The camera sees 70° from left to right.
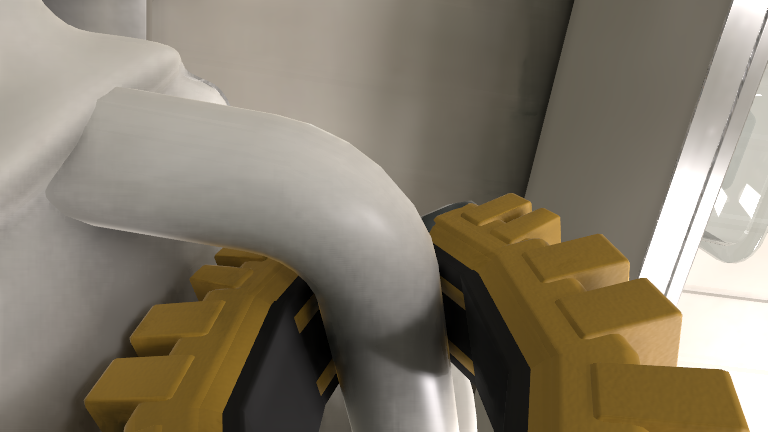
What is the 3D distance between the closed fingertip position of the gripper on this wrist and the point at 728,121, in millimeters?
299

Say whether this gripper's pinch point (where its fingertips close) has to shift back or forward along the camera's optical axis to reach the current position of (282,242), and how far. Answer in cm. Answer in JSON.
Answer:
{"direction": "back", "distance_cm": 3.5}

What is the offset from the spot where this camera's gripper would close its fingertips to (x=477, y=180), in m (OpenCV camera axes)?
(0.110, -0.060, 0.525)

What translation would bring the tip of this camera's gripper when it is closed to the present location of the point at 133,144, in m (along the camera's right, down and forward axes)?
(-0.037, -0.029, -0.037)

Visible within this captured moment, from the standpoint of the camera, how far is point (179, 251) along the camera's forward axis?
115mm

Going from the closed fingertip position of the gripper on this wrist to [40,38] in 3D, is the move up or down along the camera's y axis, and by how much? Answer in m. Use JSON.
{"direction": "up", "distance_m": 0.046}

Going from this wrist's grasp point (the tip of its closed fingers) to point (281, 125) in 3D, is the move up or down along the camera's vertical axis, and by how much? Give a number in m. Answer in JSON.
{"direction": "up", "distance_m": 0.033}

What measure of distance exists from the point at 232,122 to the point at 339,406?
0.094 m

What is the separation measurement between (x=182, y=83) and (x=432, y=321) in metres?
0.078

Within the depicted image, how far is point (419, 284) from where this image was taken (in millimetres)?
90

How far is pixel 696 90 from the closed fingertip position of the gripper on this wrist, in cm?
32.8

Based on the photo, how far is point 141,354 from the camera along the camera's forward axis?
9.5 centimetres

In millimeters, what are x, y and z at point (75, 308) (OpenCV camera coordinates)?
(-49, 15, 86)

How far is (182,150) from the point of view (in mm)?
79

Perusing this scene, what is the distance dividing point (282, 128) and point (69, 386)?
0.052m

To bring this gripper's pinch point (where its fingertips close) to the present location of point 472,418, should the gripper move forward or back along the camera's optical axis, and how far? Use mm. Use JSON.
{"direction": "forward", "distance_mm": 41}

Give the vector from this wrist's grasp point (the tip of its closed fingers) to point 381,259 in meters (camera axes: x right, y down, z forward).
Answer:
(-0.001, -0.012, -0.032)

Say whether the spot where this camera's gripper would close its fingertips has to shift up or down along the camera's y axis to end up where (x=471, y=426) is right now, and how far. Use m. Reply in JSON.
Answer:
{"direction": "down", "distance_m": 0.042}

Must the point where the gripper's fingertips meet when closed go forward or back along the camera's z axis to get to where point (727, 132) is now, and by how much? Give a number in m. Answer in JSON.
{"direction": "forward", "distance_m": 0.207}

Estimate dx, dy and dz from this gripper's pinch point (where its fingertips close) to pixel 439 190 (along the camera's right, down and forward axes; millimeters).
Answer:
(66, -49, 527)
